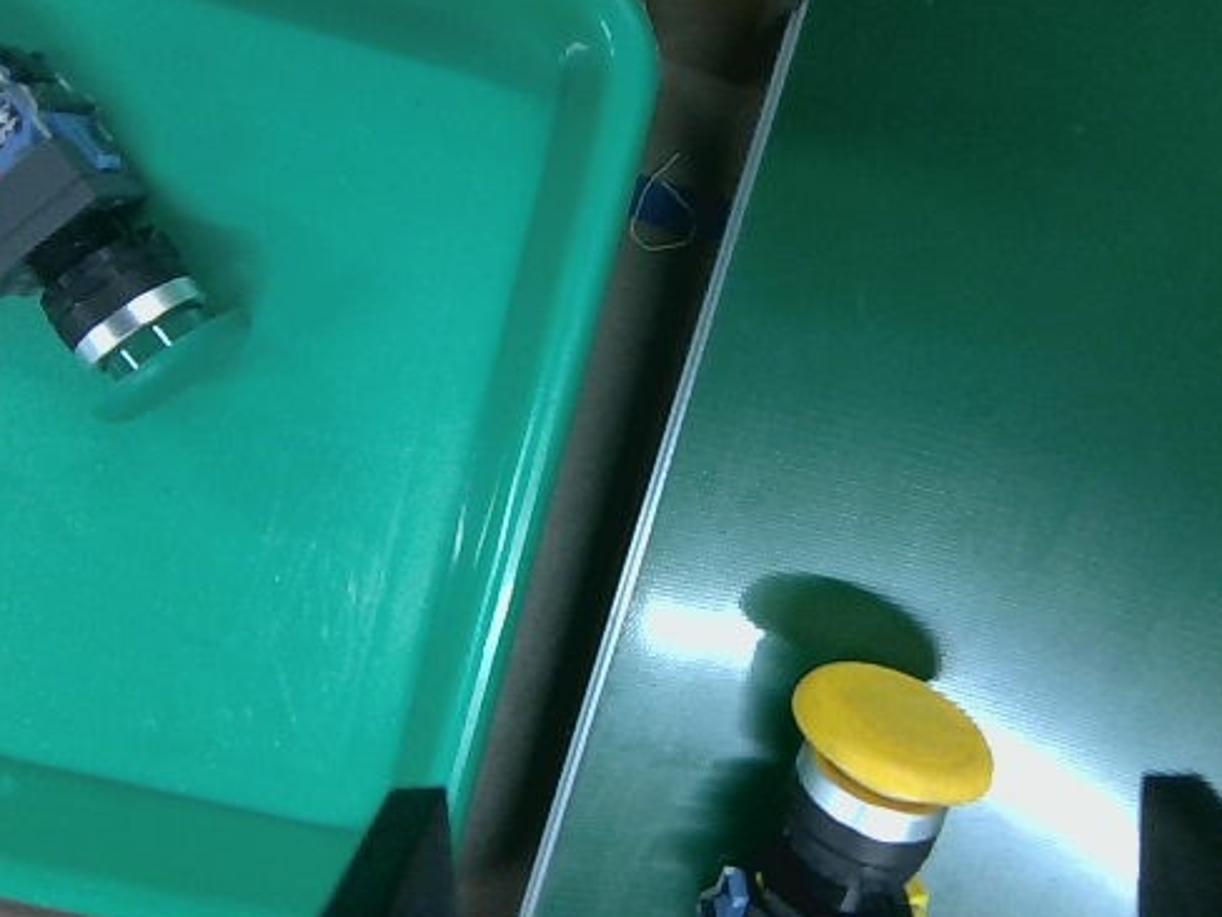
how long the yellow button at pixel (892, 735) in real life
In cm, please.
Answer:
3.9 cm
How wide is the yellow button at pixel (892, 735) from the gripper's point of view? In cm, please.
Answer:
2.4 cm
